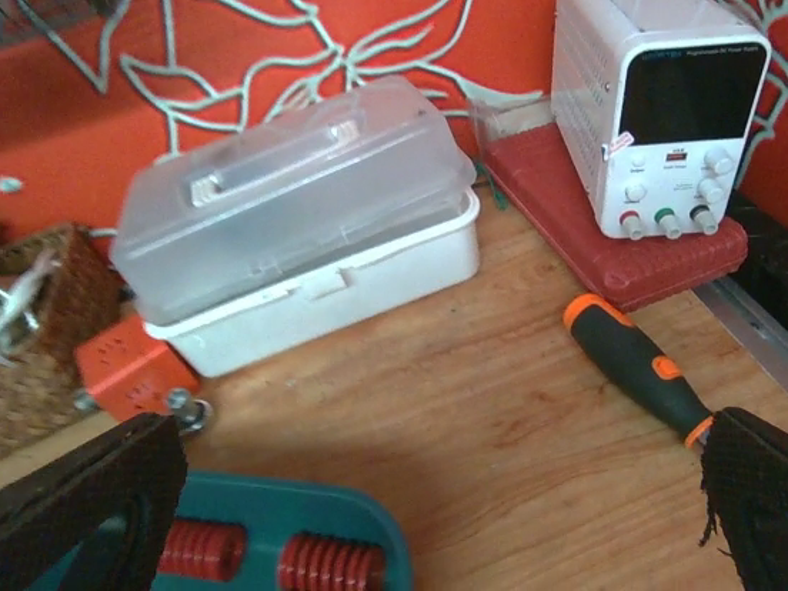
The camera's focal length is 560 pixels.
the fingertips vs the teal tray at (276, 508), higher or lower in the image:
Higher
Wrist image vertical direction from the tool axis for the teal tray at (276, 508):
Down
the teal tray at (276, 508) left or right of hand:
Left
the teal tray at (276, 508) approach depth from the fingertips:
14 centimetres
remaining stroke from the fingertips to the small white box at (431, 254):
32 centimetres
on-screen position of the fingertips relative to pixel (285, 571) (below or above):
Above
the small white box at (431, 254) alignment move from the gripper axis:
Left by 1 centimetre / down by 13 centimetres
